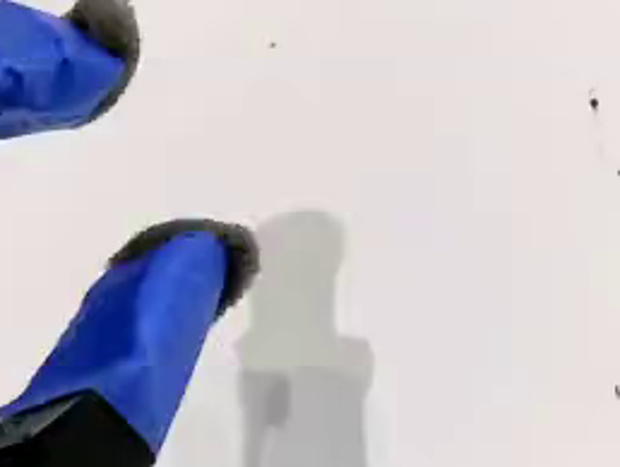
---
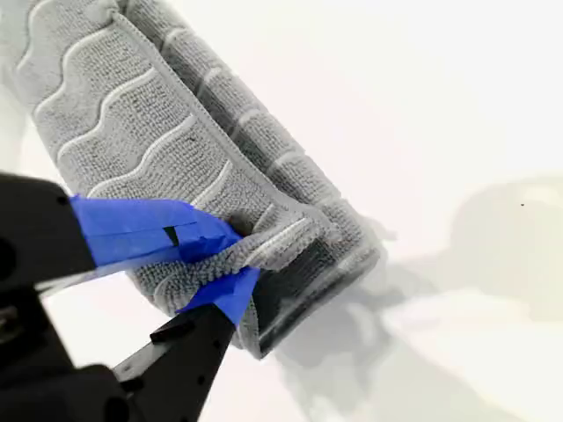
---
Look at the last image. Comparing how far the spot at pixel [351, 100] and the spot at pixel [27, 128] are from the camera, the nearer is the spot at pixel [351, 100].
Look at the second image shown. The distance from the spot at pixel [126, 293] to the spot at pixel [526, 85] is 24.1 centimeters.
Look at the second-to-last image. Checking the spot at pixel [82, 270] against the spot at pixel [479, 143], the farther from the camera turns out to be the spot at pixel [82, 270].
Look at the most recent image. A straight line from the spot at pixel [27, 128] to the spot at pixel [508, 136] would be 27.5 centimeters long.
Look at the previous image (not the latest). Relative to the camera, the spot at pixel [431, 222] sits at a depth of 14.9 centimeters.
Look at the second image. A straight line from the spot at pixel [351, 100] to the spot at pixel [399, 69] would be 2.2 centimeters long.
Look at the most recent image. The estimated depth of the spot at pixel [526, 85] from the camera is 14.2 centimeters.
